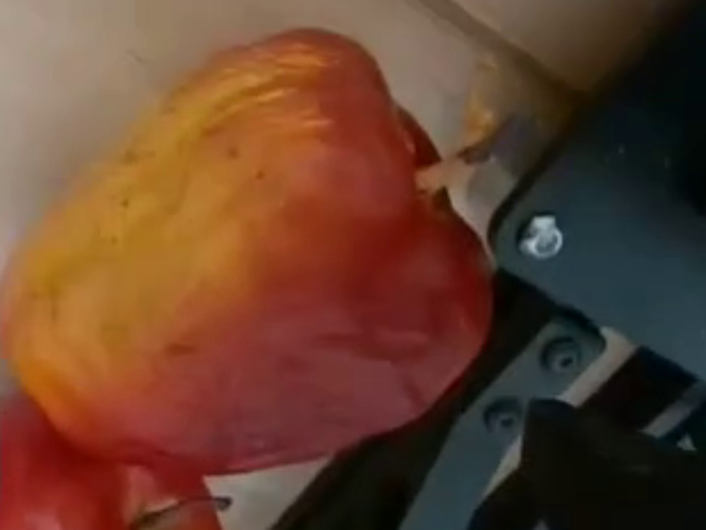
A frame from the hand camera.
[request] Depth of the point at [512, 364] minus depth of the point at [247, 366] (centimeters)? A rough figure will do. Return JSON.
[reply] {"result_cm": 5}
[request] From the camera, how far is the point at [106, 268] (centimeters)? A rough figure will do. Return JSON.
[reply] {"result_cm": 12}
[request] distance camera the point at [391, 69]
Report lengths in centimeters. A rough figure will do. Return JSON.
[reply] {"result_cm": 17}
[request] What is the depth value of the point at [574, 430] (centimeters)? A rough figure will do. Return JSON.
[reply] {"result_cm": 10}
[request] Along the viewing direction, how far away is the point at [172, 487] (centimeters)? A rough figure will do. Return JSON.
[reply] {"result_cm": 14}
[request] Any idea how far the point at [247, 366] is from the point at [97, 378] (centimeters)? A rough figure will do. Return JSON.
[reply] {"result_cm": 3}
